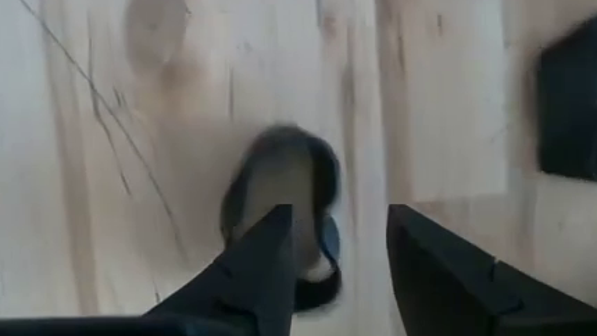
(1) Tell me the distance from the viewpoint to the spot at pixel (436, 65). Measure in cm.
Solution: 14.0 cm
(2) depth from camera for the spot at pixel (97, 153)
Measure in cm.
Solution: 12.6 cm
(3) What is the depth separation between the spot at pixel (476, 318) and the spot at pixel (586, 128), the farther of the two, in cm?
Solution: 7.4 cm
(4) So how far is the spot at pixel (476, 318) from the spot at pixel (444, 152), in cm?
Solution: 8.8 cm
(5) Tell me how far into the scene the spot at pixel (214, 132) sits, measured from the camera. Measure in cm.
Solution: 13.1 cm
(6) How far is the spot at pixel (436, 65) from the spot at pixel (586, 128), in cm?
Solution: 5.0 cm
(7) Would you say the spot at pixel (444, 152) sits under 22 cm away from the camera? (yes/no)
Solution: yes
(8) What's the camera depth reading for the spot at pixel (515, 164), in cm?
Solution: 14.9 cm
